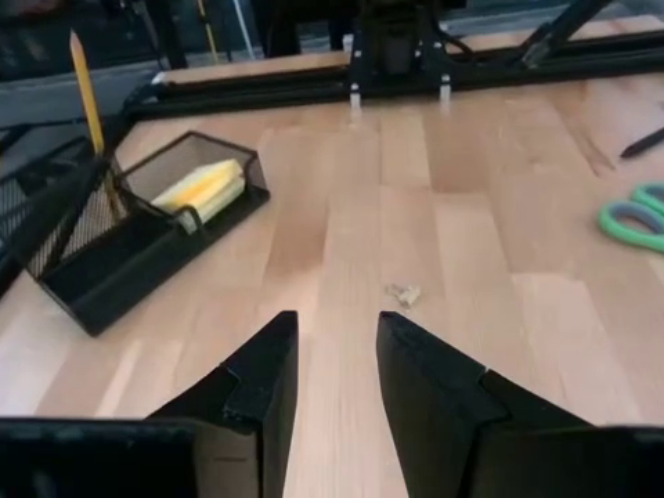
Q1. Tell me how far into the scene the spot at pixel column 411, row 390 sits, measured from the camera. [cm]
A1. 8.2 centimeters

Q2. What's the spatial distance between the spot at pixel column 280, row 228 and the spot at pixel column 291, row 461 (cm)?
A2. 20.8 centimeters

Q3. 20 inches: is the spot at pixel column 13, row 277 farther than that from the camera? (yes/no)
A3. no

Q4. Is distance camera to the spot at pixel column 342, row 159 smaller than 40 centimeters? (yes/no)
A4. no

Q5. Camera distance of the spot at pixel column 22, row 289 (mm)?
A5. 384 millimeters

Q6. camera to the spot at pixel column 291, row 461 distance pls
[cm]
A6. 25.3 centimeters

